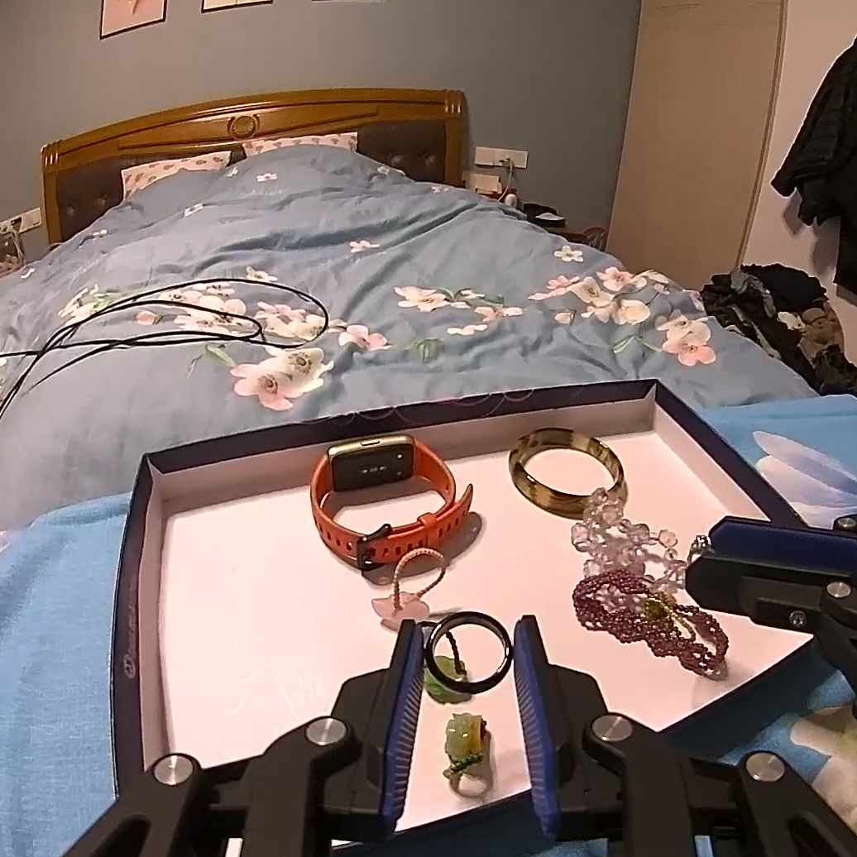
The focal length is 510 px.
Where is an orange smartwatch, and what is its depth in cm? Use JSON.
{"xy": [369, 462], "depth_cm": 23.7}
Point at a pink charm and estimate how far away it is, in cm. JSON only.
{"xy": [387, 611], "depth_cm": 19.1}
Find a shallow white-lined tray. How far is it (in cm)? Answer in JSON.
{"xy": [254, 623], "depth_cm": 18.5}
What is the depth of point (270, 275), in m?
0.766
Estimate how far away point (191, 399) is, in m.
0.400
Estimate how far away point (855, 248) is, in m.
1.037
